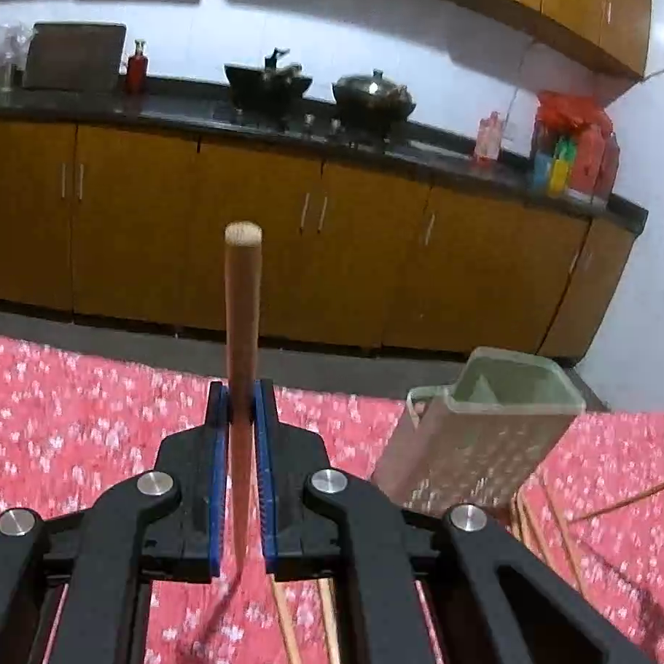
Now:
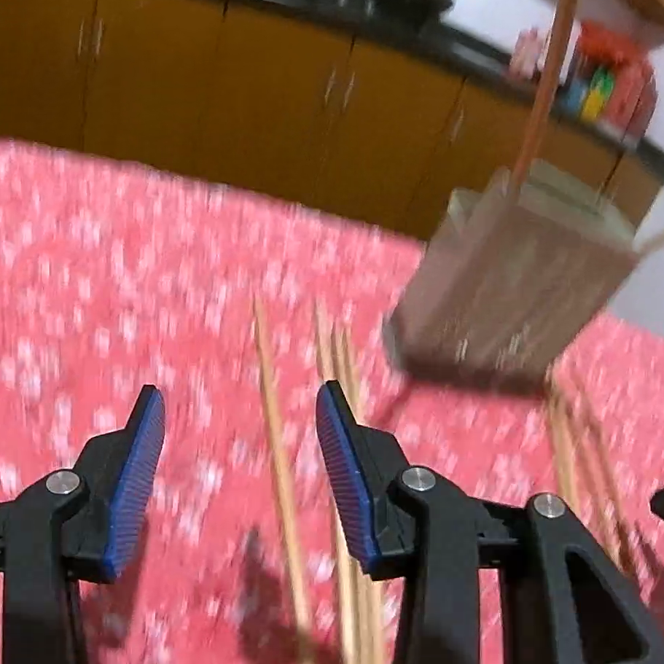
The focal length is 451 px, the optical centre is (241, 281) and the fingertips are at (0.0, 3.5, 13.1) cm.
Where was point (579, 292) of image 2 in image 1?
[529, 445]
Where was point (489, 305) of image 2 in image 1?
[446, 474]
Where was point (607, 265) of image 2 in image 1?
[550, 423]
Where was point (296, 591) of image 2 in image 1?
out of view
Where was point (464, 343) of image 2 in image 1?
[429, 501]
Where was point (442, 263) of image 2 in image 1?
[404, 447]
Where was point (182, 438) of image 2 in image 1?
[209, 608]
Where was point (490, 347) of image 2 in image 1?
[453, 498]
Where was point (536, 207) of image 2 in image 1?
[474, 410]
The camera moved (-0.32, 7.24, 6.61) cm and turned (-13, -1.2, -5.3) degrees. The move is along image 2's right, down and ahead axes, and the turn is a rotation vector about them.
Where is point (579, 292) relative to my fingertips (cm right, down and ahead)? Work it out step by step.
Match in image 1: (529, 445)
Lens distortion: too large to triangulate
Estimated depth ≈ 22.2 cm
Right of the camera ≈ 21.0 cm
Down from the camera ≈ 0.7 cm
From the fingertips = (right, down, depth) - fingertips = (21.0, 0.7, 22.2) - (0.0, 3.5, 13.1) = (21.0, -2.8, 9.1) cm
If I closed now, would that point be between the fingertips? no
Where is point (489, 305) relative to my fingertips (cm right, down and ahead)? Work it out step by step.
Match in image 1: (446, 474)
Lens distortion: too large to triangulate
Estimated depth ≈ 23.7 cm
Right of the camera ≈ 14.6 cm
Down from the camera ≈ 1.4 cm
From the fingertips = (right, down, depth) - fingertips = (14.6, 1.4, 23.7) - (0.0, 3.5, 13.1) = (14.6, -2.1, 10.6) cm
If I closed now, would that point be between the fingertips? no
